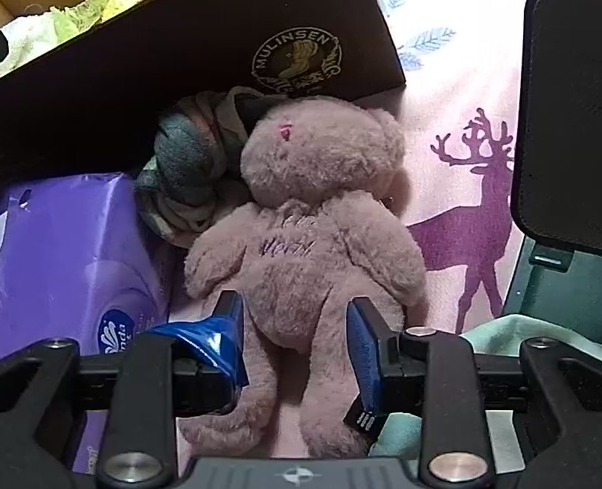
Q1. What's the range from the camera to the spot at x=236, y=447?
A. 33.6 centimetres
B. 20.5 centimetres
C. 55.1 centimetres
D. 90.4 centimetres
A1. B

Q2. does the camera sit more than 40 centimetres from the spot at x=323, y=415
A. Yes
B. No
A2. B

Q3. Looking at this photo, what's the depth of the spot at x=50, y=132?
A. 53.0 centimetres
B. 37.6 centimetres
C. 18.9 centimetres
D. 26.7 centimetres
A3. D

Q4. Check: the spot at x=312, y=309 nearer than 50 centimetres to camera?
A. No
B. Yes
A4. B

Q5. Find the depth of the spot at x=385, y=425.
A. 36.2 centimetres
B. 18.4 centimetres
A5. B

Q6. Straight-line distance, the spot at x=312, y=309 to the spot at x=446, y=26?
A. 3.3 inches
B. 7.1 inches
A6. B

